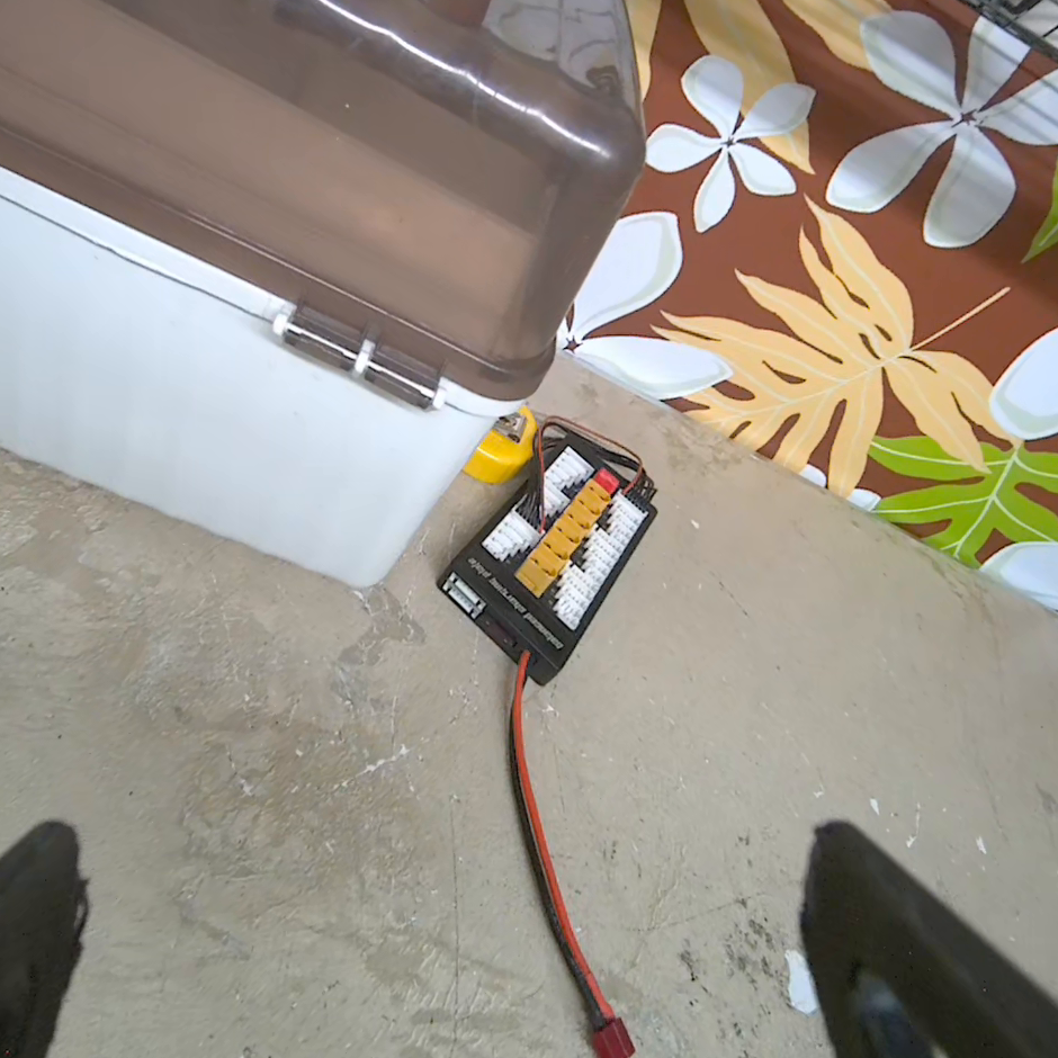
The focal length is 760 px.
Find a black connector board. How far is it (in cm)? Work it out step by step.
Pixel: (528, 620)
Opposite edges: (498, 512), (610, 590)
Apparent size = √((610 − 498)² + (590 − 512)²) = 136 px
Actual size ≈ 6.8 cm
Depth = focal length × actual size ÷ apparent size = 760 × 6.8 ÷ 136 = 38.0 cm
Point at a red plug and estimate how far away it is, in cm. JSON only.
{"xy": [610, 1037], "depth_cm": 26.2}
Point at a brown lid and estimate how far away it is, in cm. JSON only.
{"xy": [258, 38], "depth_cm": 19.1}
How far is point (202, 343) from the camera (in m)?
0.246
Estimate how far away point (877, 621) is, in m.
0.491
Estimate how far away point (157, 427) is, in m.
0.278
